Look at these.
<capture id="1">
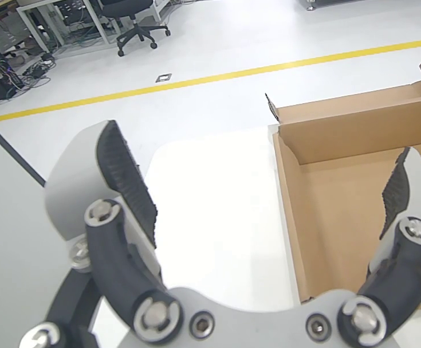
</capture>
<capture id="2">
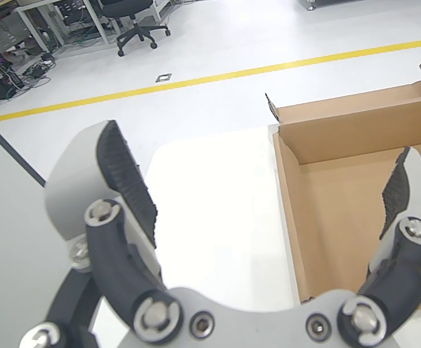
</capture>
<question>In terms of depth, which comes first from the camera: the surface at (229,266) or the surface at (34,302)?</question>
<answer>the surface at (229,266)</answer>
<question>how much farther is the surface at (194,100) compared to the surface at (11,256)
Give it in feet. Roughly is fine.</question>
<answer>5 ft</answer>
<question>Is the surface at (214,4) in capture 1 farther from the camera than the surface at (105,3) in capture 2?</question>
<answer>yes</answer>
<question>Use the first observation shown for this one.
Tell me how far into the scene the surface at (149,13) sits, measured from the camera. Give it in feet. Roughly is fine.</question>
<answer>11 ft</answer>
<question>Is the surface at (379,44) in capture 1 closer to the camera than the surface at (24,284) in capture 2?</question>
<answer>no</answer>
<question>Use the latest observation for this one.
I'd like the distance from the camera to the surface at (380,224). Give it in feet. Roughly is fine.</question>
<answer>1 ft</answer>
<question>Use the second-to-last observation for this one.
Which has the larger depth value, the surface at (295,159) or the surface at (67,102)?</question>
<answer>the surface at (67,102)</answer>
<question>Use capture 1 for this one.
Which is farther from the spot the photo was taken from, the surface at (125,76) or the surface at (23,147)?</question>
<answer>the surface at (125,76)</answer>
